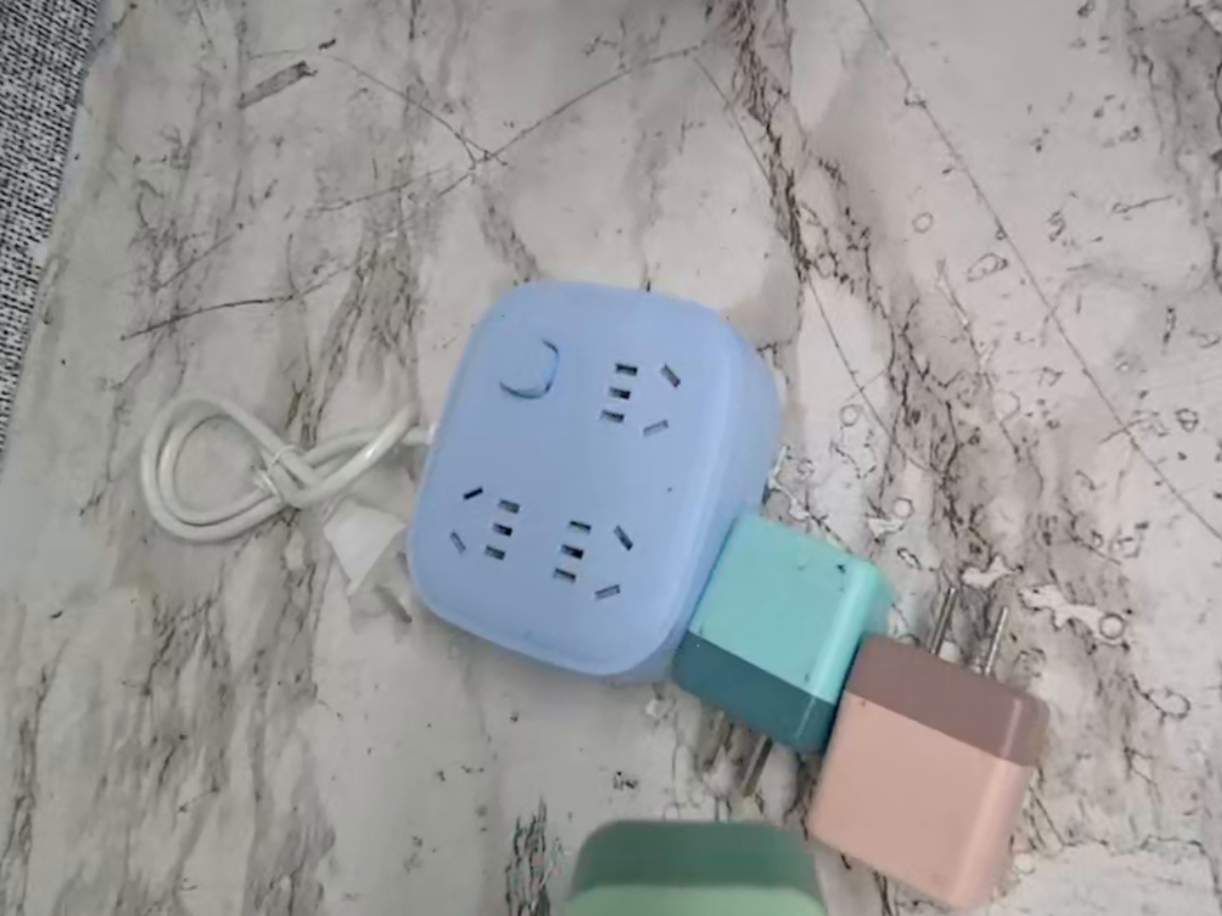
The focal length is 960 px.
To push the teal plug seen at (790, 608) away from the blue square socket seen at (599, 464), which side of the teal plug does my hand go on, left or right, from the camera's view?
left
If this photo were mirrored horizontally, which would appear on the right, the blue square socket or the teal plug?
the blue square socket
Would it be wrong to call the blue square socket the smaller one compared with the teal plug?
yes
